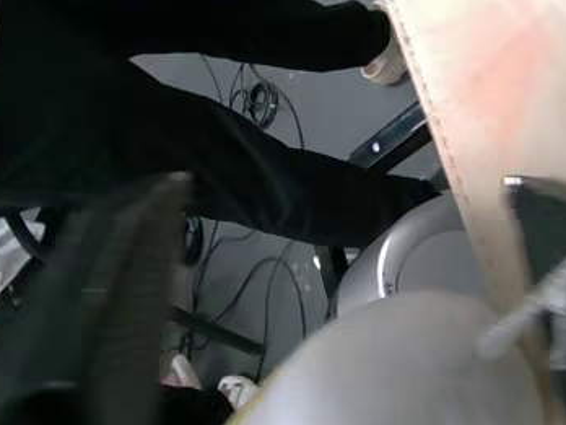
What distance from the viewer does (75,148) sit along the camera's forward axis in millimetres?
558

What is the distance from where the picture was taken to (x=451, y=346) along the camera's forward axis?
0.300 ft

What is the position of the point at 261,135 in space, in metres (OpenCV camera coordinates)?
(-0.025, -0.087, 0.720)

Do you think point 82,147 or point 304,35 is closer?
point 82,147

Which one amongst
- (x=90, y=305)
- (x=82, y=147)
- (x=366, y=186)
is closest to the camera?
(x=90, y=305)

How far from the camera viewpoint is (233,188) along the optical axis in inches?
27.14

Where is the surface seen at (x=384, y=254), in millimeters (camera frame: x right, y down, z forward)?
(47, 19, 296)

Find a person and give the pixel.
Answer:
(95,28)

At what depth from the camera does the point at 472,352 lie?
91 millimetres

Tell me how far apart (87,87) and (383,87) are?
67.2cm

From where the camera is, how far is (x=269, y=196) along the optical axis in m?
0.722

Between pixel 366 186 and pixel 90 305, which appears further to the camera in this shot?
pixel 366 186

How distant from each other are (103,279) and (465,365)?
50 millimetres

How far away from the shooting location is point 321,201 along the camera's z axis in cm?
77.0

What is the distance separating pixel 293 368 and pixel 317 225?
0.691 meters

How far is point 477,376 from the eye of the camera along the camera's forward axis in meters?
0.089

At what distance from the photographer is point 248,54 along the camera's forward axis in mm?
849

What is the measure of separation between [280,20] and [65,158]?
401 mm
